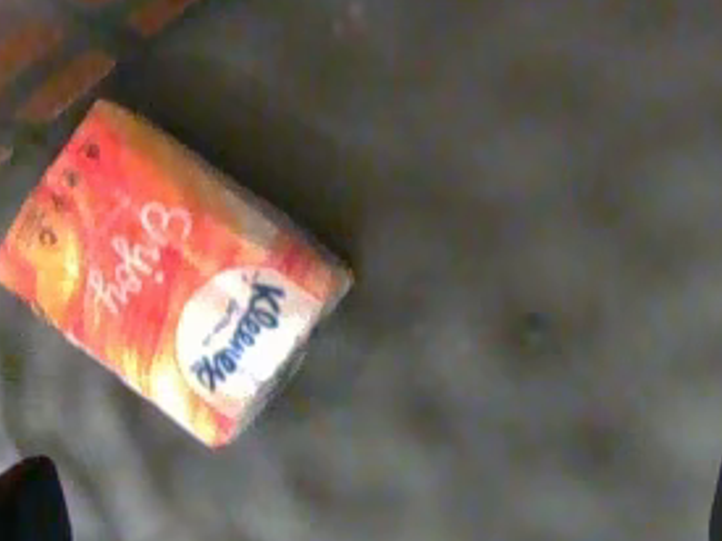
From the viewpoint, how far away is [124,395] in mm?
236

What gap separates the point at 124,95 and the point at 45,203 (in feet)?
0.12

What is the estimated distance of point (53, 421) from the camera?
241 millimetres

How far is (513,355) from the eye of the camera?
0.699ft

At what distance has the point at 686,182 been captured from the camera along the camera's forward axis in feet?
0.66

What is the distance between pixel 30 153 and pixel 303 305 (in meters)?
0.09

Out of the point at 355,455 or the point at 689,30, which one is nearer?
the point at 689,30

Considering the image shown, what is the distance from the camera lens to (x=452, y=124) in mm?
214

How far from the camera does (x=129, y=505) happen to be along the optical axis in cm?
23.8

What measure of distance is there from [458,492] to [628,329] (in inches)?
2.31

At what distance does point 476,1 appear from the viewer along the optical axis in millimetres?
211

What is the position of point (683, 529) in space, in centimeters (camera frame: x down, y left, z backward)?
(6.2, -7.8, -20.6)

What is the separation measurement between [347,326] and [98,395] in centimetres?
7.2

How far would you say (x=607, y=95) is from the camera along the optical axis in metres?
0.20

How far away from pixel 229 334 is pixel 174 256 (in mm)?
22

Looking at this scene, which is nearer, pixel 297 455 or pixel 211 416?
pixel 211 416

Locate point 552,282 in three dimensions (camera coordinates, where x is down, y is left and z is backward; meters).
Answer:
(0.003, -0.047, -0.210)

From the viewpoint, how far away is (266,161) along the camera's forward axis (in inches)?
8.82

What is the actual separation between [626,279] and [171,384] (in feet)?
0.37

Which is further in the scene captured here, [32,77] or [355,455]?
[355,455]

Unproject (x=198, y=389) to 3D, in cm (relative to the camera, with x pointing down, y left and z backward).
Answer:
(2.7, 3.8, -20.4)

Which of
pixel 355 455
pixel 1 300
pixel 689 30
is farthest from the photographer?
pixel 1 300

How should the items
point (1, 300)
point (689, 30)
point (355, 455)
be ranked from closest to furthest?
point (689, 30) → point (355, 455) → point (1, 300)
